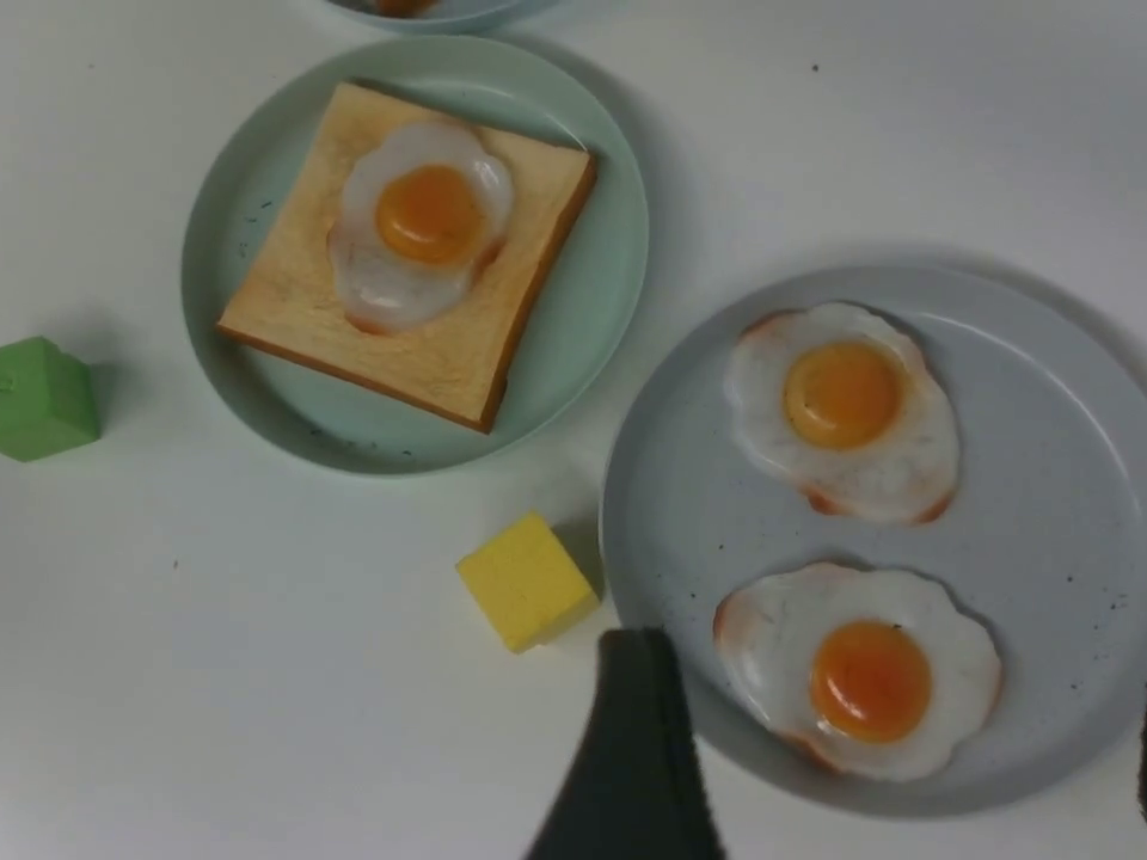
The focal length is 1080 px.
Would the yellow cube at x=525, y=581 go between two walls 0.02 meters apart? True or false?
False.
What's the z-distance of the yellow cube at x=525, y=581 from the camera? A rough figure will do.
Its depth is about 0.36 meters.
